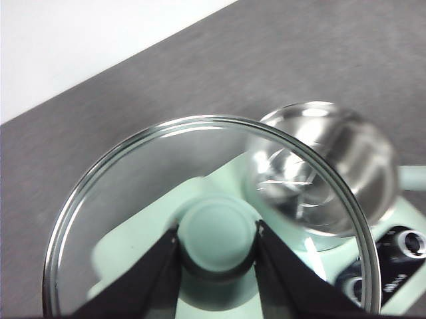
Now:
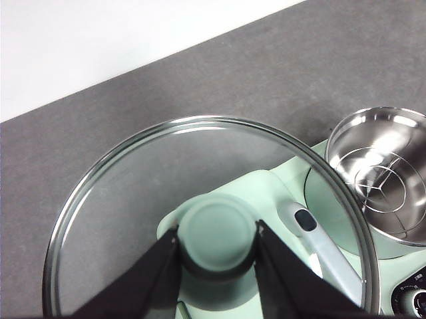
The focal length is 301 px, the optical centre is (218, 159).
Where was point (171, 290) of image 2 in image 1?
on the gripper
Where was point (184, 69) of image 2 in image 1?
[118, 84]
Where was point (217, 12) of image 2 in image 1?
[143, 23]
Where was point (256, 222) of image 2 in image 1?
on the gripper
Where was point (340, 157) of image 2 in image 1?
[269, 157]
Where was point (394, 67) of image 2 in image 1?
[324, 58]
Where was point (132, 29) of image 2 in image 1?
[54, 51]
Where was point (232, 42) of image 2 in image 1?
[165, 51]
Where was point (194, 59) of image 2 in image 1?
[127, 73]
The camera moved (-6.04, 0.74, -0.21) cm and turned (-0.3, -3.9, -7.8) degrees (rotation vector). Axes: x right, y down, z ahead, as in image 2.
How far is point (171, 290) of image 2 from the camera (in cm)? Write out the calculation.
Match in image 1: it moves with the camera, so can't triangulate
Estimated depth ≈ 10.2 cm
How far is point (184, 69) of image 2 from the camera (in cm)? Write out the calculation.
Match in image 1: (118, 84)
Lens distortion: small
With the camera's turn undone = (118, 84) rotated by (0.3, 3.9, 7.8) degrees = (151, 72)
Shift in x = 151 - 184 = -33 px
Pixels from centre = 151 - 218 = -67 px
Depth = (focal length · move right - pixels from centre · move ahead) / shift = (301 · (-6.04) - (-67) · (-0.21)) / (-33) = (-1818.04 - 14.07) / (-33) = -1832.11 / (-33) = 55.5 cm
